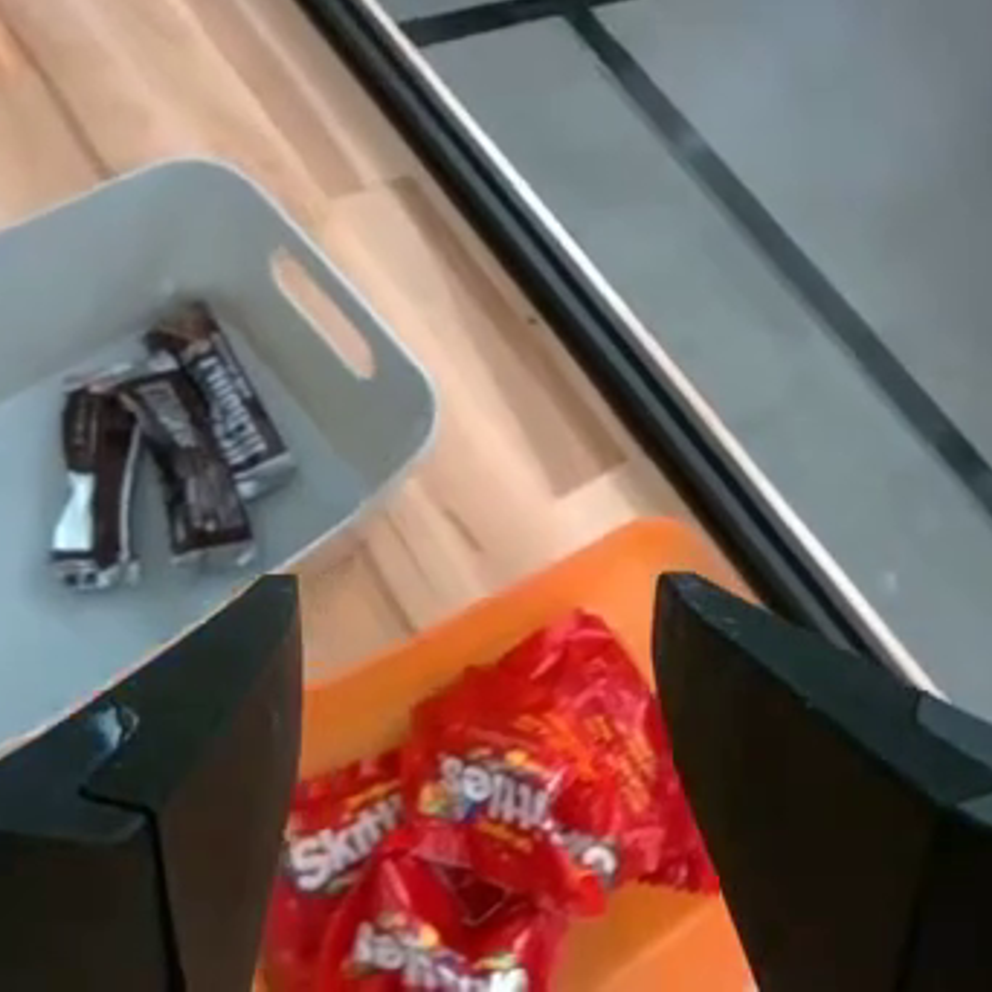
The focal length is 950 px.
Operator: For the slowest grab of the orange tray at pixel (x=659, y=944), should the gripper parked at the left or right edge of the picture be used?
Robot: Left
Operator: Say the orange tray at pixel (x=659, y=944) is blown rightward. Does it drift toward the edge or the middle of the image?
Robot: The edge
